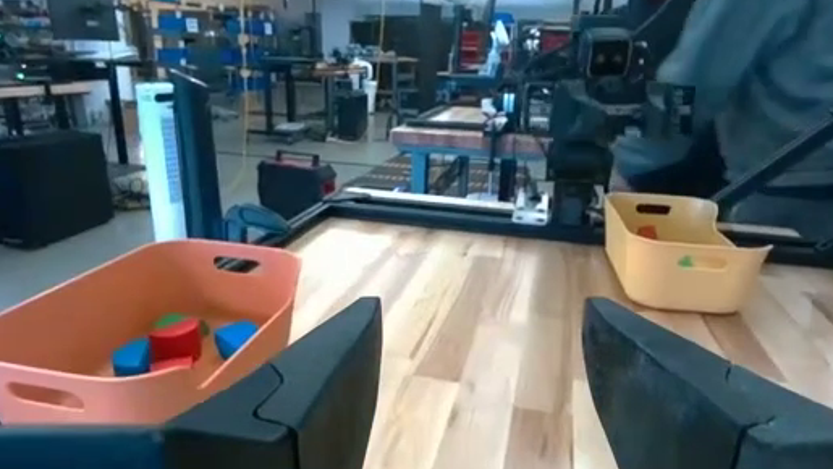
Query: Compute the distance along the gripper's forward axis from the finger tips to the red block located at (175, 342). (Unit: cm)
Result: 25cm.
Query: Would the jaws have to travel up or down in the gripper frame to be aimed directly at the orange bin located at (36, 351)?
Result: Go down.
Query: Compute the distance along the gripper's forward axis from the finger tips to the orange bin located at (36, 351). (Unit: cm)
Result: 20cm.
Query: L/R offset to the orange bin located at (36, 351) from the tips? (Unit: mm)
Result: Something like 283mm to the left.
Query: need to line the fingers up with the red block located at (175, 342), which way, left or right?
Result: It's left for the red block located at (175, 342).
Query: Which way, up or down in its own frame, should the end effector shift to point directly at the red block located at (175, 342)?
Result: Move down.
